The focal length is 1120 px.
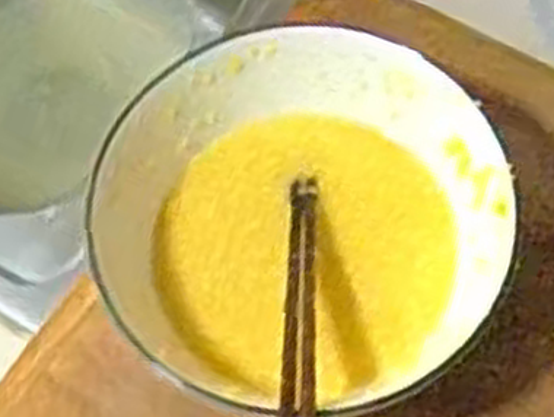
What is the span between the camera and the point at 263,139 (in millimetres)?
567

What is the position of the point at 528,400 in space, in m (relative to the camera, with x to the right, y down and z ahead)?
(0.122, 0.093, 0.545)

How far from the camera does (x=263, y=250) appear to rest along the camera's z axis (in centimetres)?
54.3

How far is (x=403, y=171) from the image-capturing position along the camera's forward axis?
1.854ft

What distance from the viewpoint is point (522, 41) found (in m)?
0.63

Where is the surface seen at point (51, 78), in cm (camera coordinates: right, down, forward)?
(-17.5, -10.2, 87.6)

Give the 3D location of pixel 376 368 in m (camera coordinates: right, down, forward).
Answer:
(0.047, 0.074, 0.524)

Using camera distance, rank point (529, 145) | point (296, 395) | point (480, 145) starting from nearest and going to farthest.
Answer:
point (296, 395) < point (480, 145) < point (529, 145)

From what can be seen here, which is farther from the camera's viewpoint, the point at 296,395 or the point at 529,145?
the point at 529,145

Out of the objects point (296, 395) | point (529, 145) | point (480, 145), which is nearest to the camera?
point (296, 395)

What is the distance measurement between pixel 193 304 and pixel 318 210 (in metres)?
0.08

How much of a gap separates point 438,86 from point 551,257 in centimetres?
11.1

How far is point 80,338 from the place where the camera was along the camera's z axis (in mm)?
575

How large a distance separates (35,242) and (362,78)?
0.23 metres

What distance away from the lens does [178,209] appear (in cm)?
56.1

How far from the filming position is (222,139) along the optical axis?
568mm

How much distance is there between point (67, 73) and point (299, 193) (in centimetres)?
37.8

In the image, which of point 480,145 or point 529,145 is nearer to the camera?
point 480,145

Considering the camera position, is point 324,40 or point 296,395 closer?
point 296,395

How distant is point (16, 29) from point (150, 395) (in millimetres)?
406

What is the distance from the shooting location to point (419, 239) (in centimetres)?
55.1

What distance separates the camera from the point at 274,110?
56.7 cm

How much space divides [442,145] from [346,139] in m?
0.06
